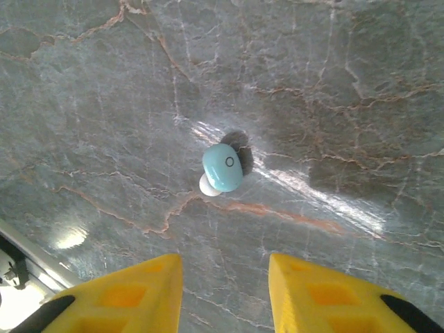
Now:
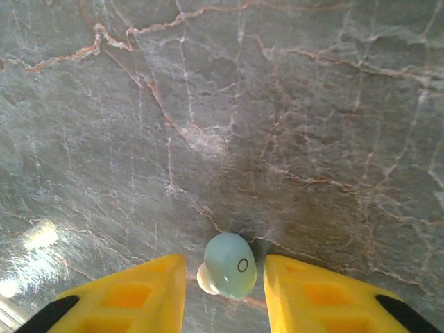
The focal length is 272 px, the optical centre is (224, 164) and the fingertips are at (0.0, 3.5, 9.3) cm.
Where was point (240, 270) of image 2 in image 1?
[228, 165]
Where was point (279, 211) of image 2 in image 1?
[254, 120]
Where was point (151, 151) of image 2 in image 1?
[162, 90]
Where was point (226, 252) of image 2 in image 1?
[218, 153]
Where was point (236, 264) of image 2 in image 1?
[224, 160]
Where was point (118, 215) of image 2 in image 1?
[139, 151]
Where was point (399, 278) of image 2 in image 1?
[342, 159]
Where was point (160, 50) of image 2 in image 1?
[165, 11]
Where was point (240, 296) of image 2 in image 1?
[232, 196]
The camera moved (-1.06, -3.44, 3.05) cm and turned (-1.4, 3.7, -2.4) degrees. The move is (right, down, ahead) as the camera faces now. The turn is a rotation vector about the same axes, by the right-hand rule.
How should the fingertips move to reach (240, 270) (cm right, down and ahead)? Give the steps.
Match in image 1: (228, 165)
Lens distortion: small
Corrected for the turn = (228, 165) rotated by (1.4, -3.7, 2.4) degrees = (211, 158)
Shift in y = 158 - 270 = -112 px
Pixels from centre = 158 - 164 = -6 px
Depth = (focal length * move down - pixels from centre * move ahead) / shift = (272 * (-3.44) - (-6) * 3.05) / (-112) = (-935.68 - (-18.3)) / (-112) = -917.38 / (-112) = 8.2 cm
Right of the camera = (x - centre x) * depth / focal length = (240 - 224) * 8.2 / 272 = 0.5 cm
Down from the camera = (y - centre y) * depth / focal length = (270 - 164) * 8.2 / 272 = 3.2 cm
Offset = (right, down, depth) - fingertips = (0.5, 3.2, 8.2) - (0.0, 3.5, 9.3) = (0.5, -0.3, -1.1) cm
Between the fingers? yes
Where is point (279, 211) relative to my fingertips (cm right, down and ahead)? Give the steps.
Match in image 1: (254, 120)
Lens distortion: small
Corrected for the turn = (254, 120) rotated by (1.4, -3.7, 2.4) degrees = (238, 114)
Shift in y = 114 - 211 = -97 px
Pixels from centre = 114 - 164 = -50 px
Depth = (focal length * move down - pixels from centre * move ahead) / shift = (272 * (-3.44) - (-50) * 3.05) / (-97) = (-935.68 - (-152.5)) / (-97) = -783.18 / (-97) = 8.1 cm
Right of the camera = (x - centre x) * depth / focal length = (279 - 224) * 8.1 / 272 = 1.6 cm
Down from the camera = (y - centre y) * depth / focal length = (211 - 164) * 8.1 / 272 = 1.4 cm
Offset = (right, down, depth) - fingertips = (1.6, 1.4, 8.1) - (0.0, 3.5, 9.3) = (1.6, -2.1, -1.2) cm
Between the fingers? no
